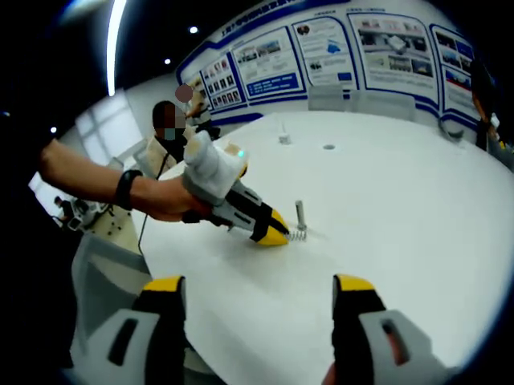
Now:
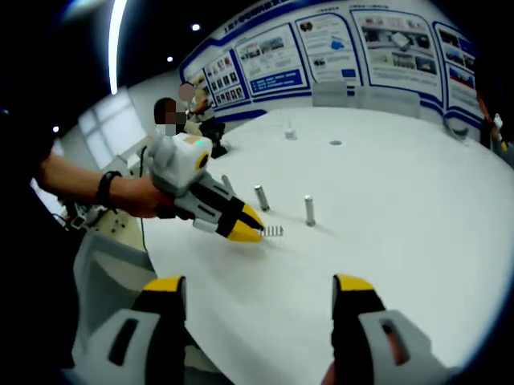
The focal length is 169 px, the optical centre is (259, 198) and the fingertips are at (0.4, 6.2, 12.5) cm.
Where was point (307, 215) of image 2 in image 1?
[298, 220]
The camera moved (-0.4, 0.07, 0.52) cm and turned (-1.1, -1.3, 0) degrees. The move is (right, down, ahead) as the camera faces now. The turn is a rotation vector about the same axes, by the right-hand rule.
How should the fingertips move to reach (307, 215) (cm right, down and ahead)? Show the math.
Match in image 1: (298, 220)
Lens distortion: small
With the camera's turn undone = (298, 220) rotated by (1.1, 1.3, 0) degrees = (302, 217)
Parallax in x = 302 - 307 = -5 px, too small to triangulate
Estimated depth ≈ 26.5 cm
Right of the camera ≈ 7.7 cm
Down from the camera ≈ 2.7 cm
From the fingertips = (right, down, depth) - fingertips = (7.7, 2.7, 26.5) - (0.4, 6.2, 12.5) = (7.3, -3.5, 14.0) cm
Is that point where the fingertips would close? no
